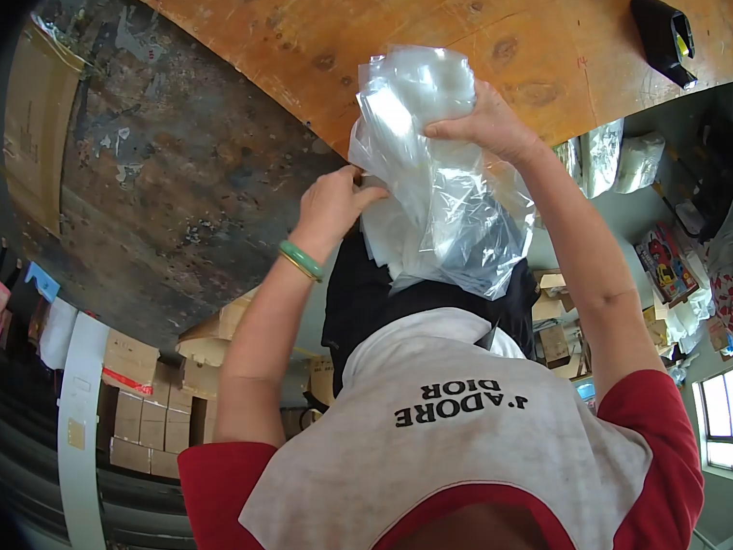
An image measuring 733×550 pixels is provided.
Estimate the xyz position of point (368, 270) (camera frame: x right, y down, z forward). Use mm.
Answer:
(3, -7, 483)

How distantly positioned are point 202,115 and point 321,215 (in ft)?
0.781

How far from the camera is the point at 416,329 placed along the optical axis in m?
0.362

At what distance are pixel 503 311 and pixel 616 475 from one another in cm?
29.4

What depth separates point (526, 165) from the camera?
0.873ft

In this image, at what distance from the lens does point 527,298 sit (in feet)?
1.308

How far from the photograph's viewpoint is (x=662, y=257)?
1105 millimetres

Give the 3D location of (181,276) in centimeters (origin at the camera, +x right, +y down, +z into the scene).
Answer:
(-49.9, 0.3, 68.9)

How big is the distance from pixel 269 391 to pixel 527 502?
281 millimetres

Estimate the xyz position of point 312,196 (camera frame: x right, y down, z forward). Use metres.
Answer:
(-0.067, -0.095, 0.353)

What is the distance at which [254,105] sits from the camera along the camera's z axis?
12.85 inches

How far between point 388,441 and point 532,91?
41.9 cm

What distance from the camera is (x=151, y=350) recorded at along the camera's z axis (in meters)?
1.327

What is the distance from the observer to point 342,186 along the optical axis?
1.137 ft

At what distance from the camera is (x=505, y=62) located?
0.856ft

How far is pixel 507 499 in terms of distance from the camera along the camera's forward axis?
0.103 metres
